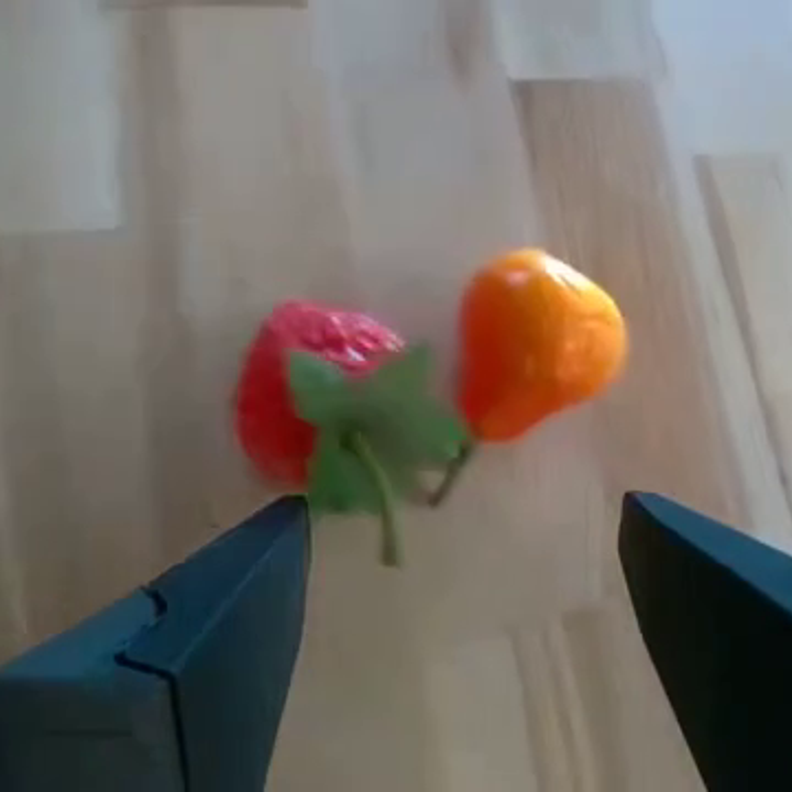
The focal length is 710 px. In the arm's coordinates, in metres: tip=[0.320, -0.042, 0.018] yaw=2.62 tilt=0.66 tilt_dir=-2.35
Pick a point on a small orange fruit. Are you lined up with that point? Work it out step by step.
Small orange fruit: pixel (544, 342)
Going straight down, the gripper lands at: (434, 532)
Error right in the picture ≈ 0.013 m
Error up in the picture ≈ 0.031 m
Picture right, in the arm's axes = (cos(yaw), sin(yaw)) = (cos(2.62), sin(2.62)) = (-0.867, 0.498)
Picture up, in the arm's axes = (-sin(yaw), cos(yaw)) = (-0.498, -0.867)
Move = error right × picture right + error up × picture up = 0.013 × (-0.867, 0.498) + 0.031 × (-0.498, -0.867) = (-0.027, -0.020) m
Target = tip + move = (0.320, -0.042) + (-0.027, -0.020) = (0.293, -0.062) m
Distance to move = √((-0.027)² + (-0.020)²) = 0.034 m
Lined up (within 0.02 m)? 0.034 ≥ 0.02, so no
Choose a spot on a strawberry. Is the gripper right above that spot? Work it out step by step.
Strawberry: pixel (344, 427)
Going straight down, the gripper lands at: (434, 532)
Error right in the picture ≈ -0.021 m
Error up in the picture ≈ 0.013 m
Picture right, in the arm's axes = (cos(yaw), sin(yaw)) = (cos(2.62), sin(2.62)) = (-0.867, 0.498)
Picture up, in the arm's axes = (-sin(yaw), cos(yaw)) = (-0.498, -0.867)
Move = error right × picture right + error up × picture up = -0.021 × (-0.867, 0.498) + 0.013 × (-0.498, -0.867) = (0.012, -0.022) m
Target = tip + move = (0.320, -0.042) + (0.012, -0.022) = (0.332, -0.064) m
Distance to move = √(0.012² + (-0.022)²) = 0.025 m
Lined up (within 0.02 m)? 0.025 ≥ 0.02, so no
